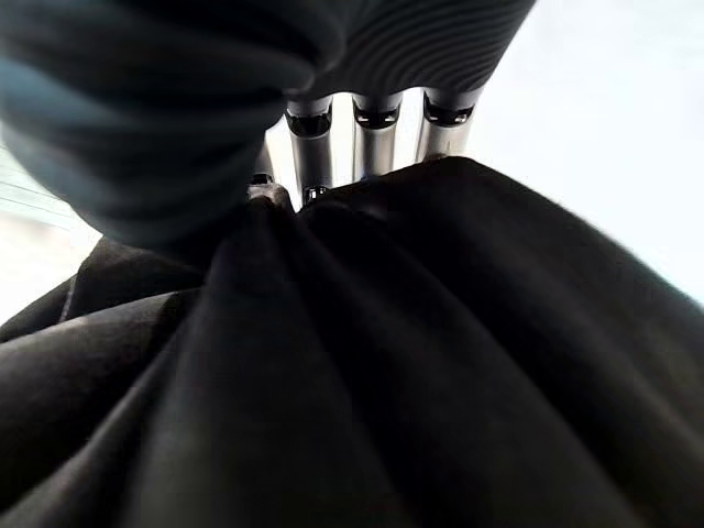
Quick one: depth of the surface at [383, 160]? Report lengths in cm. Tell me briefly.
In camera coordinates, the surface at [383, 160] has a depth of 13.3 centimetres.
Is the surface at [186, 232] less than 18 centimetres from the camera?
Yes.
How far back from the lens is the surface at [321, 361]? Report lengths in cm. Tell me briefly.
The estimated depth of the surface at [321, 361] from the camera is 5.8 centimetres.
Length of the straight line joining the surface at [448, 54] and the surface at [287, 86]? Report lengths in cm. Tell me briefly.
Between the surface at [448, 54] and the surface at [287, 86], the distance is 3.8 centimetres.
